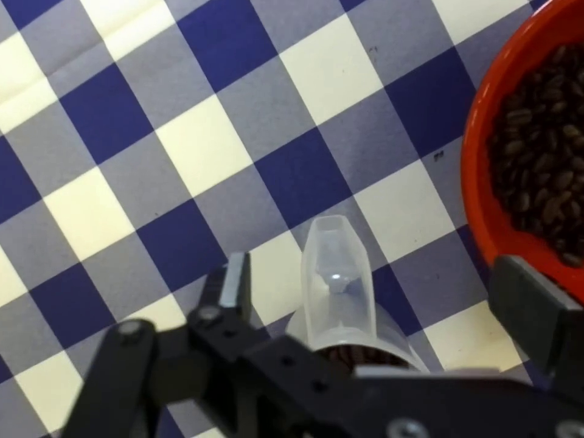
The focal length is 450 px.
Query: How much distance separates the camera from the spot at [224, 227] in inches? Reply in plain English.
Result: 10 inches, roughly.
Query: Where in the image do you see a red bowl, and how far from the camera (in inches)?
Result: [477, 182], 8 inches
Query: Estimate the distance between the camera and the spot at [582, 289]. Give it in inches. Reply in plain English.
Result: Approximately 9 inches.
